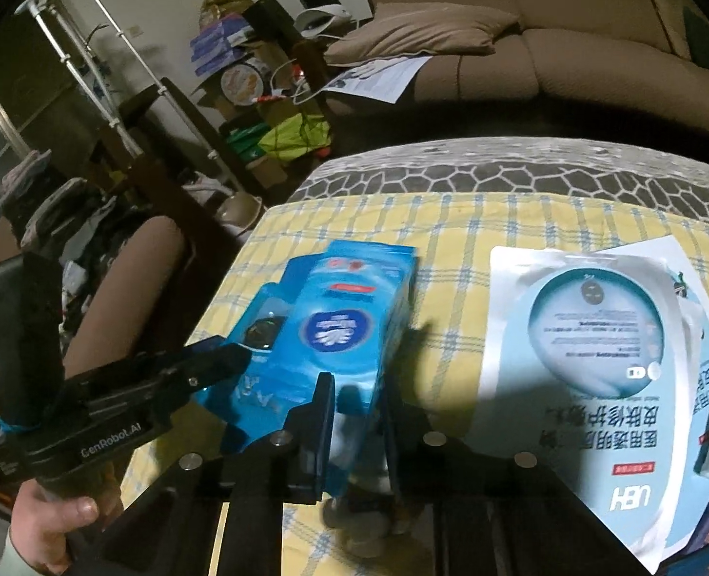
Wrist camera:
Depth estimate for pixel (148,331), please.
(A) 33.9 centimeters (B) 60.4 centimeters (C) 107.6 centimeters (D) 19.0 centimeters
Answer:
(B)
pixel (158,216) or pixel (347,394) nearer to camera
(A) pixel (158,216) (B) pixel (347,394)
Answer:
(B)
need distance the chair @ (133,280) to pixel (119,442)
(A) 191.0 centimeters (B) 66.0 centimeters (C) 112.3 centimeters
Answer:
(B)
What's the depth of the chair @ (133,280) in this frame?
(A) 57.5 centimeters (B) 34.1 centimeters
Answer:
(A)
